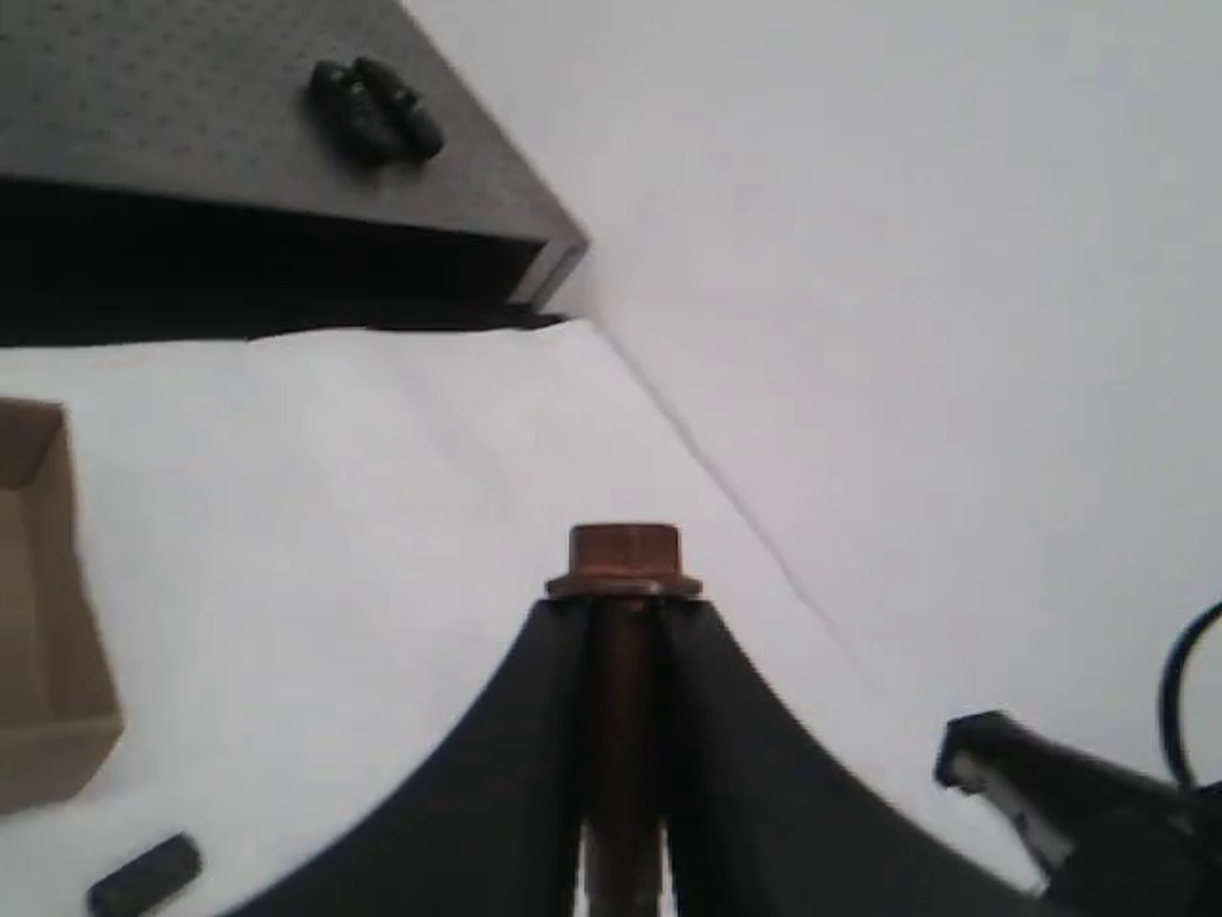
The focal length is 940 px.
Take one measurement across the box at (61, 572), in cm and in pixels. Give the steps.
Physical size ≈ 14.9 cm
Endpoints: (61, 411), (61, 797)
Apparent size = 797 − 411 = 386 px
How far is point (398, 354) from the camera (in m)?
0.63
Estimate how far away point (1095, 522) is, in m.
0.64
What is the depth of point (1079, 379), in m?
0.64
